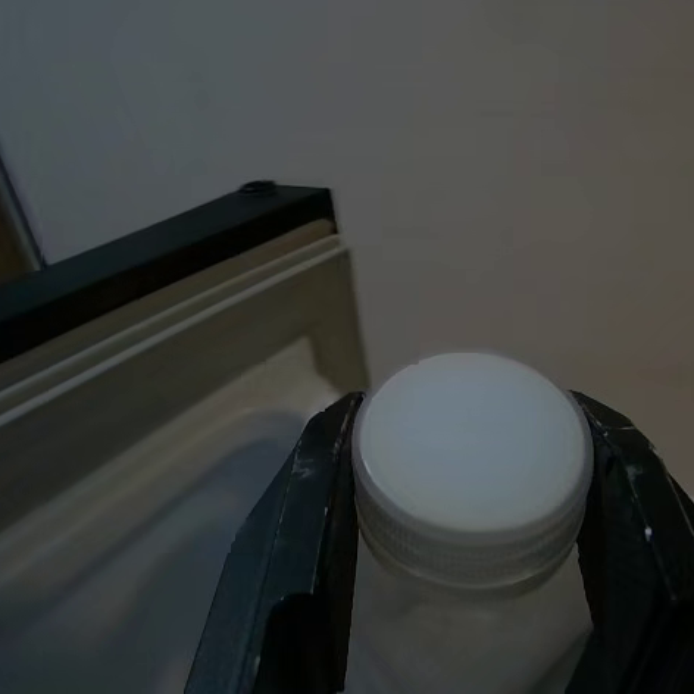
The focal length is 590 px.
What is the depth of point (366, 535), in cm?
8.5
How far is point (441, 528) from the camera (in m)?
0.07
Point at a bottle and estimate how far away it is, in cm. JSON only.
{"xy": [472, 450], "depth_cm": 8.3}
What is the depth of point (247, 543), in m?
0.07
